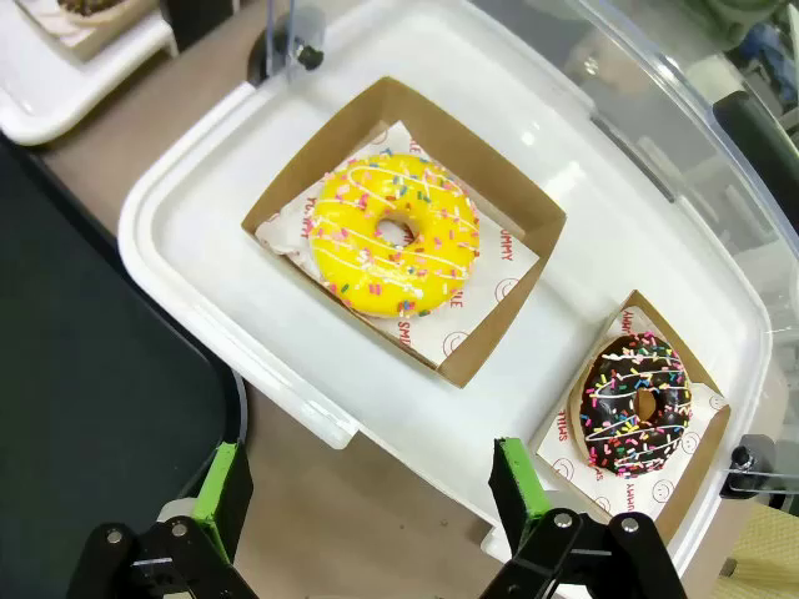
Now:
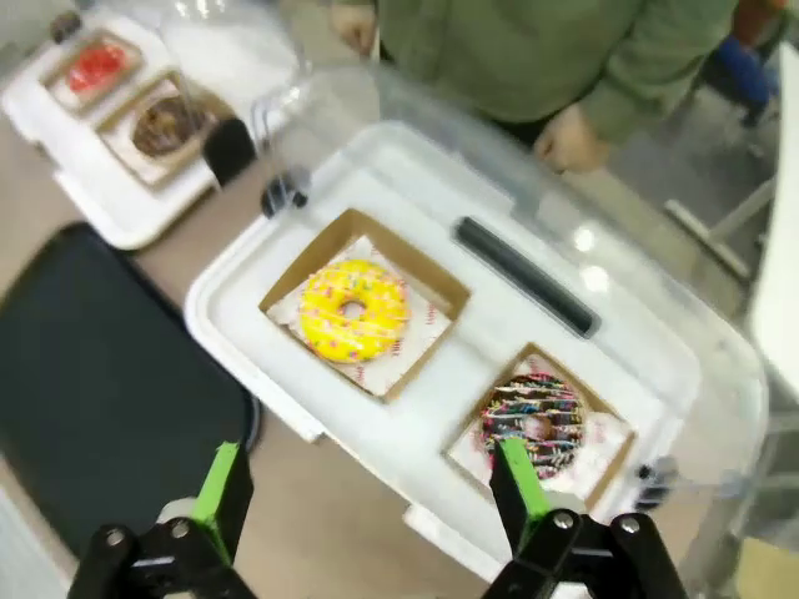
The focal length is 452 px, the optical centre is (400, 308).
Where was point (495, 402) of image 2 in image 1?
[604, 376]
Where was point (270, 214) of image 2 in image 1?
[261, 78]
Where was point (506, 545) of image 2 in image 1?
hidden
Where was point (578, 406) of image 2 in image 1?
[685, 378]
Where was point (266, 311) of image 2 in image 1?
[254, 232]
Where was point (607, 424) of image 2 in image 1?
[703, 398]
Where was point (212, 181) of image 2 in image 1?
[166, 40]
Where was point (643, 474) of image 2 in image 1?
[740, 458]
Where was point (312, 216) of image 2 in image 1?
[321, 89]
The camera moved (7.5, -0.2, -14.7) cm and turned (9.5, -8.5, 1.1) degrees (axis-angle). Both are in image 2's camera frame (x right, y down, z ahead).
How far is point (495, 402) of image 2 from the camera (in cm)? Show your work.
In image 1: (604, 376)
Lens distortion: too large to triangulate
Depth ~ 36.3 cm
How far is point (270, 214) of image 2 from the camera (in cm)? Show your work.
In image 1: (261, 78)
Lens distortion: too large to triangulate
Depth ~ 39.8 cm
